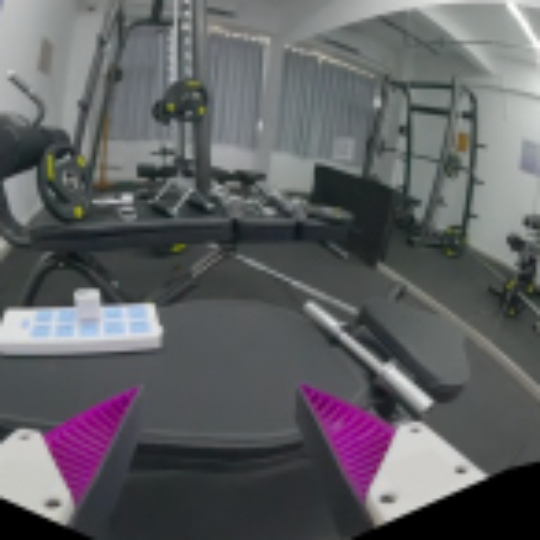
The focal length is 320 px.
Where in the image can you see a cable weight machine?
[171,79]

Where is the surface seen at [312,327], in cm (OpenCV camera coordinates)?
(9.1, 11.9, 67.2)

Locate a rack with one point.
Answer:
(408, 160)

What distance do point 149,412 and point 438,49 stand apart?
5904 millimetres

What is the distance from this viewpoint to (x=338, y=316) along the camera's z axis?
182.0 centimetres

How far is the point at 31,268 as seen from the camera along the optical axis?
5.320ft

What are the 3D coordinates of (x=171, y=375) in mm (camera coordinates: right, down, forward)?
(-148, 164, 466)

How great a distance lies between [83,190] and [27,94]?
40.2cm

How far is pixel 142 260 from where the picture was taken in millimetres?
2104

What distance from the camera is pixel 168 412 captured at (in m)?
0.397

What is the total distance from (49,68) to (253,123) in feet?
10.356

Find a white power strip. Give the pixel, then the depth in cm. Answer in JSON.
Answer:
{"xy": [86, 327], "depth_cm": 47.9}

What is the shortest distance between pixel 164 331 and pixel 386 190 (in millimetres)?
2415

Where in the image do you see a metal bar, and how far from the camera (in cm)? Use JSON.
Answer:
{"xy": [401, 382], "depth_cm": 57.6}

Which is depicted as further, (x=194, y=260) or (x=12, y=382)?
(x=194, y=260)

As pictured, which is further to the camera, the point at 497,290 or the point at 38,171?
the point at 497,290

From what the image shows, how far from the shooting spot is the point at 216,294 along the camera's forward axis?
6.050 ft

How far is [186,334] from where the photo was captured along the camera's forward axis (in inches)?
22.26

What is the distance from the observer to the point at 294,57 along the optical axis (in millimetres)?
4383

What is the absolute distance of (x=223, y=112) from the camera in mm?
4410

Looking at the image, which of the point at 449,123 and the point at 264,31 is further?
the point at 264,31
